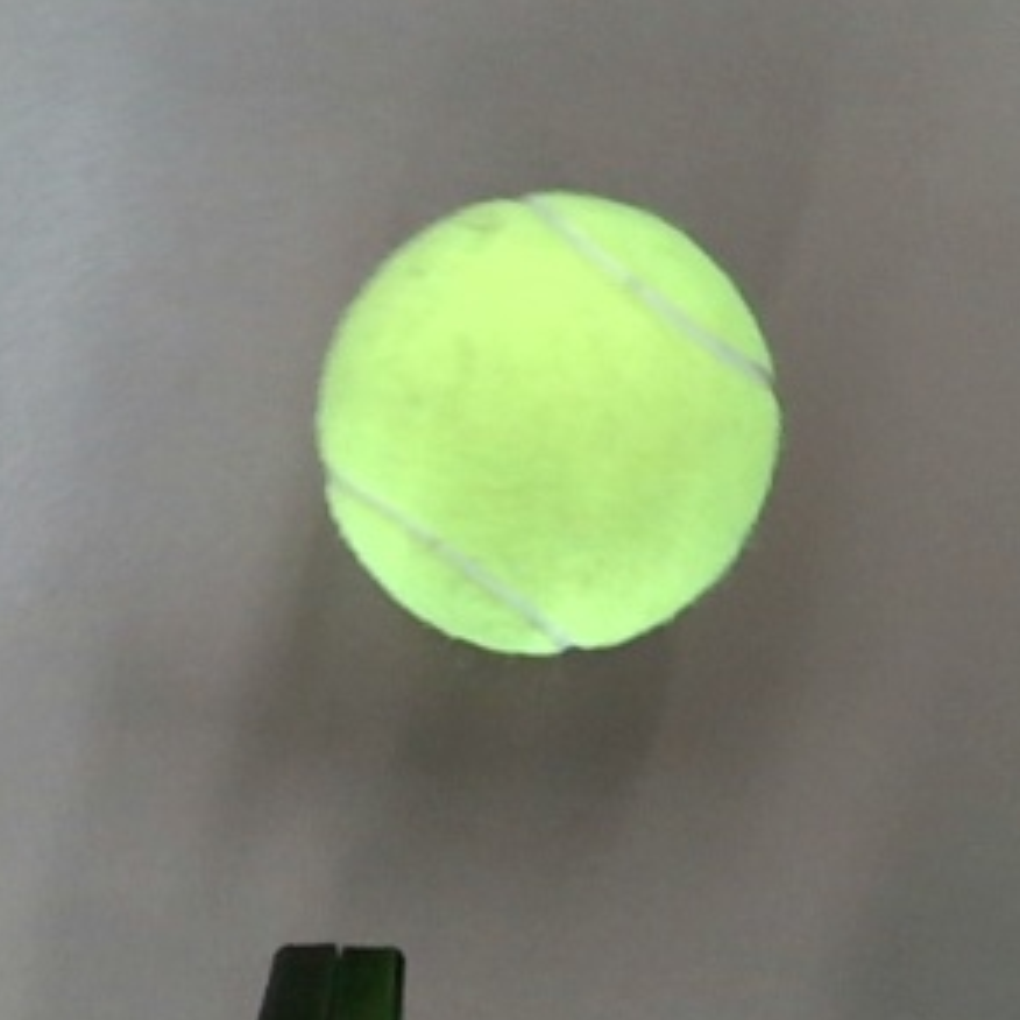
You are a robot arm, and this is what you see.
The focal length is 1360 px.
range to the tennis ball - 177 millimetres
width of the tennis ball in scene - 62 millimetres
